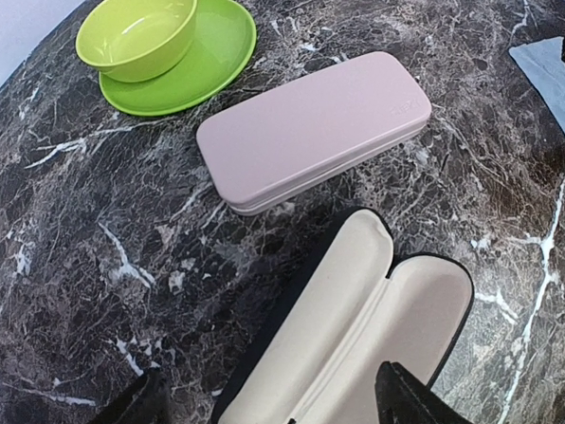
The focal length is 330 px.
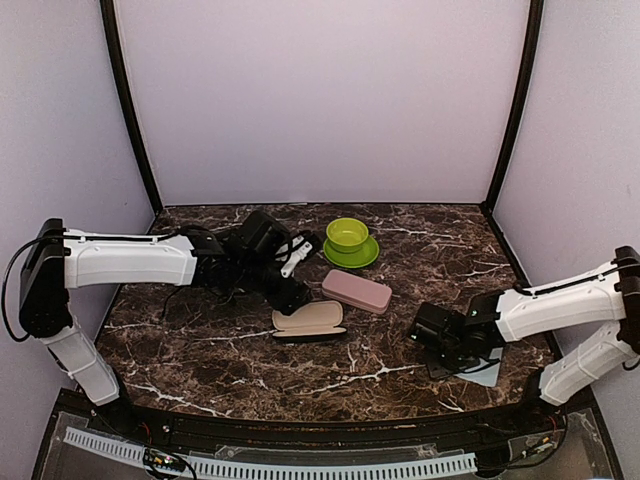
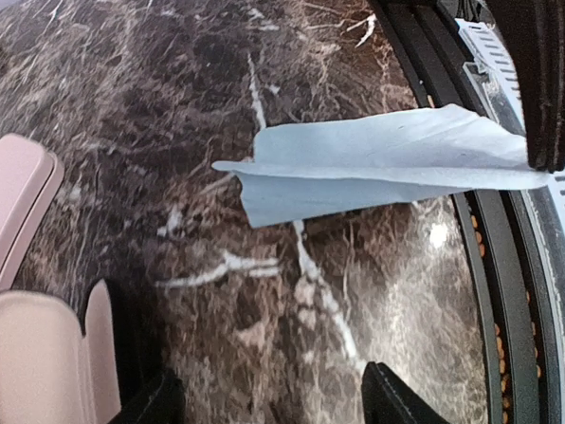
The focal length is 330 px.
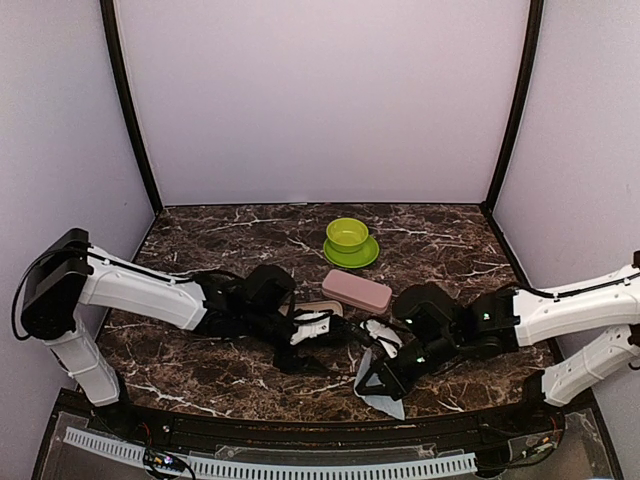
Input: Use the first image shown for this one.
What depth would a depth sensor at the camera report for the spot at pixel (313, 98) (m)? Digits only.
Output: 0.213
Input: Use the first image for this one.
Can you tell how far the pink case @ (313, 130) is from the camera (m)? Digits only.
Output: 0.207
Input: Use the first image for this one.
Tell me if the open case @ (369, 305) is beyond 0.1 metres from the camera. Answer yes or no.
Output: yes
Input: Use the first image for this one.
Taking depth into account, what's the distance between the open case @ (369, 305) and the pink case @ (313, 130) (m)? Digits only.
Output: 0.118
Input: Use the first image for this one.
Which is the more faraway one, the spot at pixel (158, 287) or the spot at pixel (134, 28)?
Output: spot at pixel (134, 28)
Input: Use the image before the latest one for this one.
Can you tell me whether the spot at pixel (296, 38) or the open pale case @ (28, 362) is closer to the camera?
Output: open pale case @ (28, 362)
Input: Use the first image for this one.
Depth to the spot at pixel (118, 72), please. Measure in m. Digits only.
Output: 0.220
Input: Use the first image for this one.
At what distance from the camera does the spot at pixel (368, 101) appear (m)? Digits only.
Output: 0.211
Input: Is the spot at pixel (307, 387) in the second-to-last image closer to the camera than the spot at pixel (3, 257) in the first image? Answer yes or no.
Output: yes
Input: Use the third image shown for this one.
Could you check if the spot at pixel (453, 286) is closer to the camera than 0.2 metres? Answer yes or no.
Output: yes
